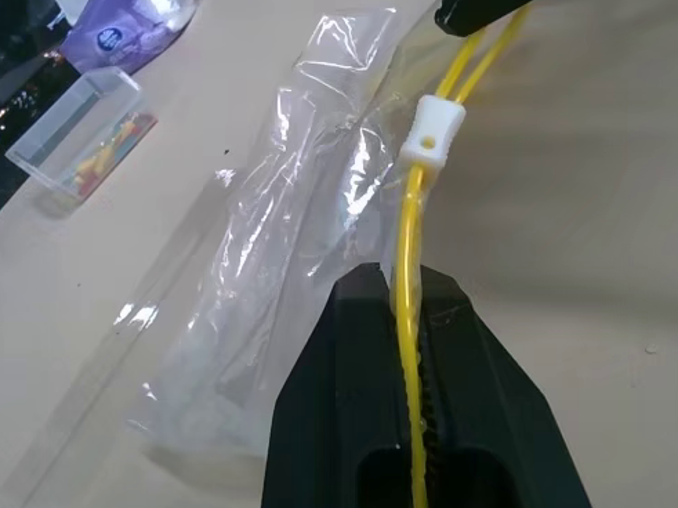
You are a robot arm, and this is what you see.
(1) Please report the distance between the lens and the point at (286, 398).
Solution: About 2.7 inches
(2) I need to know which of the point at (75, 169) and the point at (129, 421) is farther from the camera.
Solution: The point at (75, 169)
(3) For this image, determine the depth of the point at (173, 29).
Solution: About 21.6 inches
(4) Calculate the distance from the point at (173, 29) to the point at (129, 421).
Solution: About 18.1 inches
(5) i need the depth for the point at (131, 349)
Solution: About 9.3 inches
